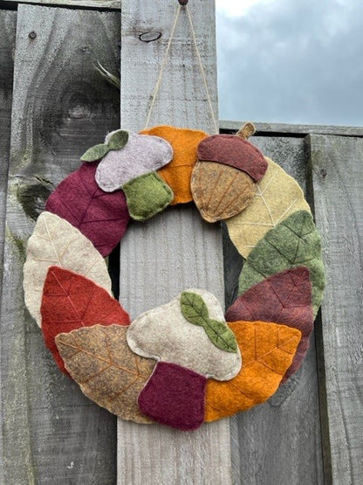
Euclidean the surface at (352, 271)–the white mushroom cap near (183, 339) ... 24.6 cm
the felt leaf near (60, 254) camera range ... 73.4 cm
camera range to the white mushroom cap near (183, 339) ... 71.0 cm
